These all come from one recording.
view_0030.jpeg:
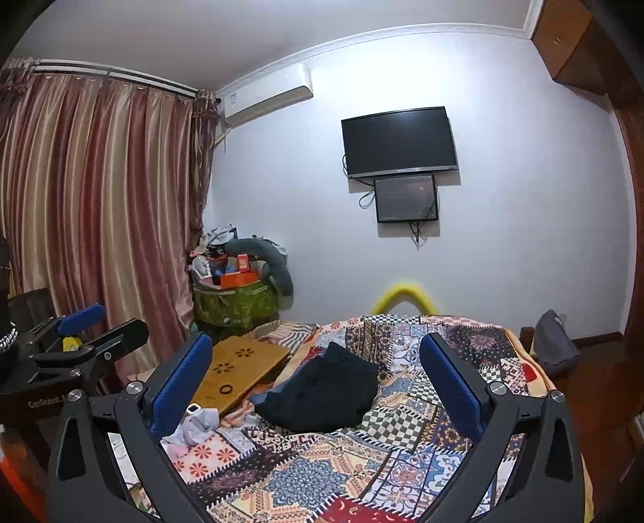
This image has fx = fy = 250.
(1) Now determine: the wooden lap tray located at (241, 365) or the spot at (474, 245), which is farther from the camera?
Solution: The spot at (474, 245)
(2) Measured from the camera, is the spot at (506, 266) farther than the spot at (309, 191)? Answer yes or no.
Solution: No
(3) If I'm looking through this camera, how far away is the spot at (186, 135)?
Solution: 1.85 meters
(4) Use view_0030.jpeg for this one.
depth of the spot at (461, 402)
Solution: 0.07 meters
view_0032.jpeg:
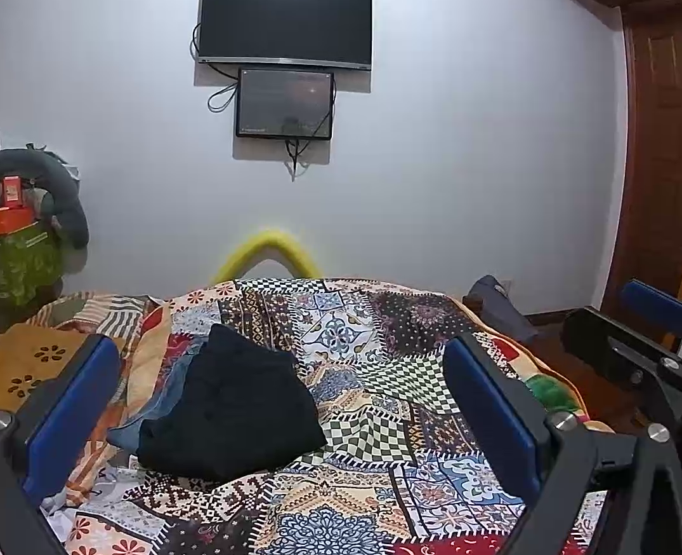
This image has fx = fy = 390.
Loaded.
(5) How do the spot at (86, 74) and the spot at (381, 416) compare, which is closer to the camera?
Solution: The spot at (381, 416)
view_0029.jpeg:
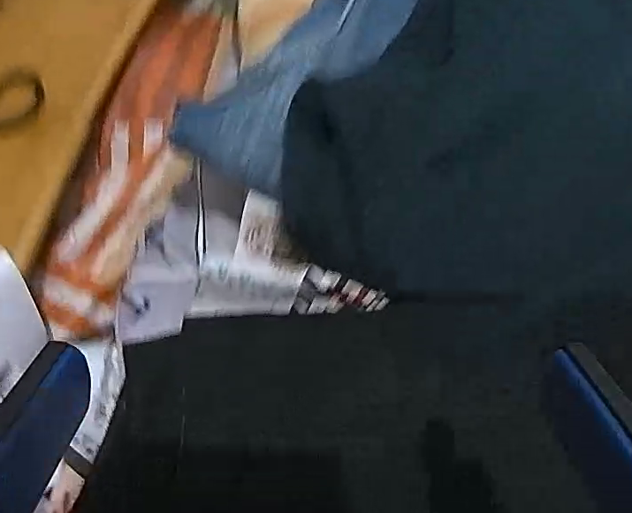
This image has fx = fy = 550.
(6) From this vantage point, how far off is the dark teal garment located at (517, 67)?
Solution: 0.25 meters
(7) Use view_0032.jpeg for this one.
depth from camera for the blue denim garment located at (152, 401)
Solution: 0.60 meters
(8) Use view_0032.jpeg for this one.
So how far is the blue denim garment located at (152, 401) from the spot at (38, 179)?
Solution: 1.26 meters
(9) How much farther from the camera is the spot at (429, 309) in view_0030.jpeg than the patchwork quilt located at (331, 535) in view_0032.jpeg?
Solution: 1.20 meters
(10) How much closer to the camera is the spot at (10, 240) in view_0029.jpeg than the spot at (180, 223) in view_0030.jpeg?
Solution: 1.61 meters
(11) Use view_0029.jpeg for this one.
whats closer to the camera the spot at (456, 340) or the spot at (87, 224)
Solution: The spot at (456, 340)
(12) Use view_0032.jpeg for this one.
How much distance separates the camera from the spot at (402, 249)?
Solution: 1.88 meters
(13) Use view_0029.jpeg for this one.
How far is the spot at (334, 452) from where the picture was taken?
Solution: 0.17 meters
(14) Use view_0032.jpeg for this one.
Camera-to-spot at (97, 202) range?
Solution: 1.50 meters
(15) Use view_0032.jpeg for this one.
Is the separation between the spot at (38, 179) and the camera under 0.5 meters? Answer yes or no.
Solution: No
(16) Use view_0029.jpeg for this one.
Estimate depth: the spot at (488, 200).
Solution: 0.23 meters
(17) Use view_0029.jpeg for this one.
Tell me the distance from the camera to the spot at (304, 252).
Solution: 0.23 meters
